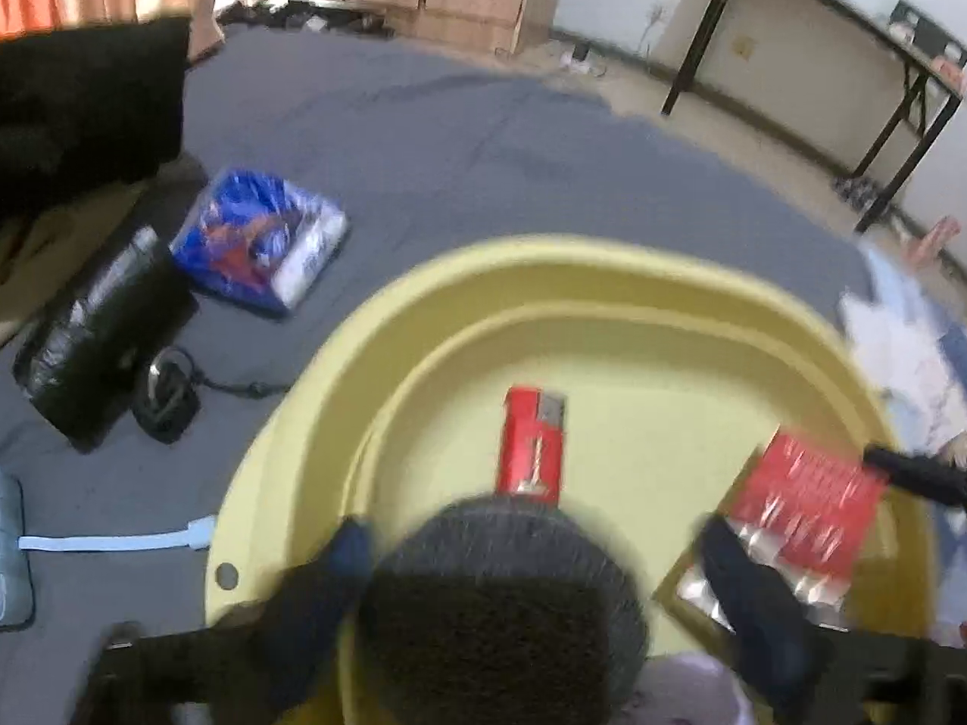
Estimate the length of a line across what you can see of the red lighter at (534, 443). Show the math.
Real size ≈ 2.2 cm
Edges: (500, 440), (564, 447)
Size in pixels = √((564 - 500)² + (447 - 440)²) = 64 px
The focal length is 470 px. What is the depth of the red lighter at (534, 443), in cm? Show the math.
Distance from the camera = focal length × real size / size in pixels = 470 × 2.2 / 64 = 16.2 cm
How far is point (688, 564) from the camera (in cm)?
15.9
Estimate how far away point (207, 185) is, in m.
0.183
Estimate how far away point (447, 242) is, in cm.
20.2
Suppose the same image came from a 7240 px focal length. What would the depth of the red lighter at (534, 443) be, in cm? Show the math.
Distance from the camera = focal length × real size / size in pixels = 7240 × 2.2 / 64 = 248.9 cm
